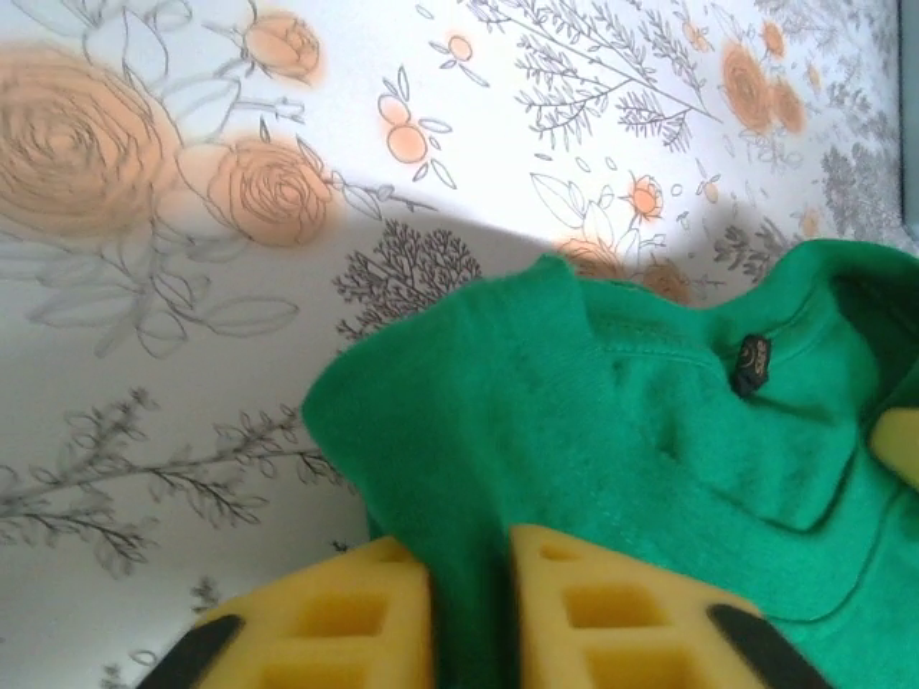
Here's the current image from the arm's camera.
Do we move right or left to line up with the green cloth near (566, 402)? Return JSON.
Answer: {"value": "right"}
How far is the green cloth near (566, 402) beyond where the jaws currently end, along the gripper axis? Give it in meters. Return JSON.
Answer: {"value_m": 0.026}
